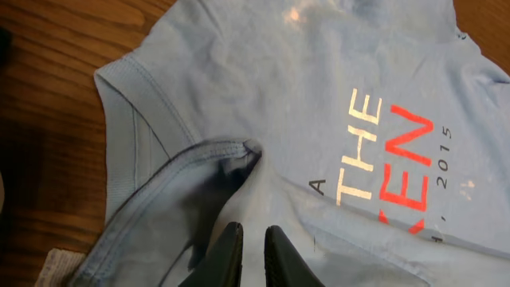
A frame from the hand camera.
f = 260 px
gripper translation to the light blue garment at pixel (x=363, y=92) (inches; use signs: + is right and up and forward) ... +4, +1, +6
